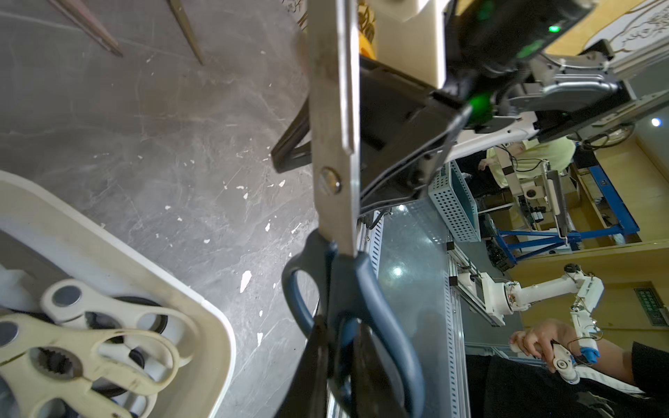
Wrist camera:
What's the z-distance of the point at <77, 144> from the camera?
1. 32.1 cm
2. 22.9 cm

2.

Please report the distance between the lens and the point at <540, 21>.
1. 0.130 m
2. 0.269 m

1.

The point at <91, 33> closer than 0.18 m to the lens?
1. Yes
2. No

2.

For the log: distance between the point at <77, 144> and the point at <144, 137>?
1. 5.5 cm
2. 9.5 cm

1.

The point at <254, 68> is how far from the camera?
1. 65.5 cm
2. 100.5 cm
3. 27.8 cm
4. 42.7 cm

4.

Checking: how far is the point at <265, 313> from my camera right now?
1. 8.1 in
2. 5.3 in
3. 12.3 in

3.

